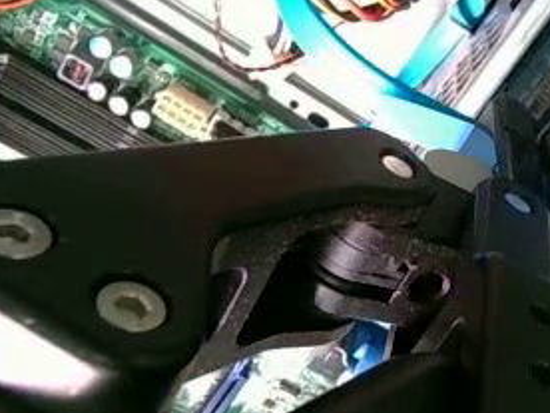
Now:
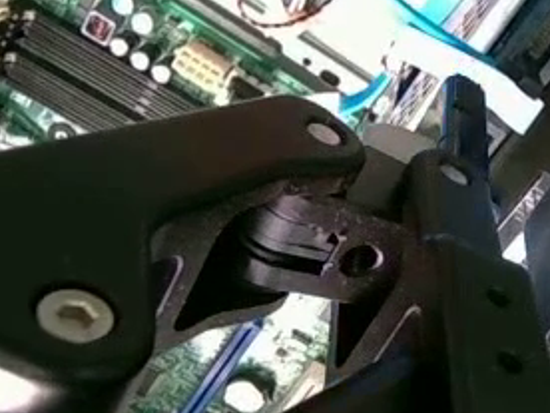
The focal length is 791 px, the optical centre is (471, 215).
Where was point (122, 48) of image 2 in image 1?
[100, 93]
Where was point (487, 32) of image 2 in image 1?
[484, 86]
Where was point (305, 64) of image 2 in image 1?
[293, 107]
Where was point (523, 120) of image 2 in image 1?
hidden
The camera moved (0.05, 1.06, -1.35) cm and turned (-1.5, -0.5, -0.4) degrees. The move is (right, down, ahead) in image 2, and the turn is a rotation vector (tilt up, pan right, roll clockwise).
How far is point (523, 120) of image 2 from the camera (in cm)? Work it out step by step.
Same point in image 1: hidden, so can't triangulate
Depth ≈ 17.0 cm
